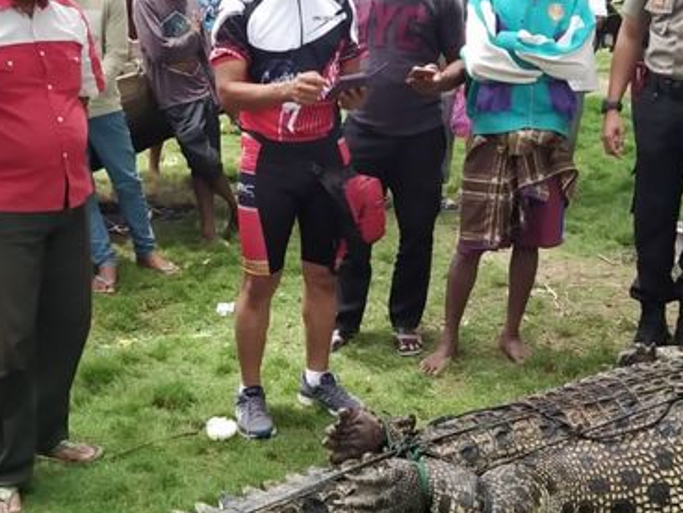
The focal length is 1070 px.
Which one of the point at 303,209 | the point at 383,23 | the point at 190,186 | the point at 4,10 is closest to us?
the point at 4,10

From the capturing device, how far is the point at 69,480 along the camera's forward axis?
3832 millimetres

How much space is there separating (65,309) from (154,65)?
297 centimetres

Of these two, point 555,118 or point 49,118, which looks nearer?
point 49,118

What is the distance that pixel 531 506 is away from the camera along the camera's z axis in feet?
11.0

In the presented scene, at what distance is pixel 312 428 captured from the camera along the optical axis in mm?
4241

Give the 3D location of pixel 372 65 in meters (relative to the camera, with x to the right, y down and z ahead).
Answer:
(0.14, -0.85, 4.77)

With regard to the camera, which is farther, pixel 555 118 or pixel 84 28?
pixel 555 118

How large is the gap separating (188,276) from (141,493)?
8.07 feet

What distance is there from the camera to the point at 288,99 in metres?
3.69

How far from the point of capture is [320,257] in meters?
4.12

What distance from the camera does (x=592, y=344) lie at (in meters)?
5.14

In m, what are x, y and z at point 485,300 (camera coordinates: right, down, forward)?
(0.78, 0.24, 5.79)

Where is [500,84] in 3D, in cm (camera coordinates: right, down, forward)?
(69, -74, 462)

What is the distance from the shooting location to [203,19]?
21.5ft

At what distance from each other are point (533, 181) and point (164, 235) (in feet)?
9.48

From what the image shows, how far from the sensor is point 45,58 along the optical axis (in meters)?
3.41

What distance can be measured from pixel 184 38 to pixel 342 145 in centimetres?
259

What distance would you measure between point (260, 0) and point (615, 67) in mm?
1731

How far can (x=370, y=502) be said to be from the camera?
3148 millimetres

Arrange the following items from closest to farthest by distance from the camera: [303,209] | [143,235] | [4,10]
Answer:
[4,10], [303,209], [143,235]

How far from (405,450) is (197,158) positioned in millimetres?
3481

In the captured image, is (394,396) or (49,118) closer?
(49,118)
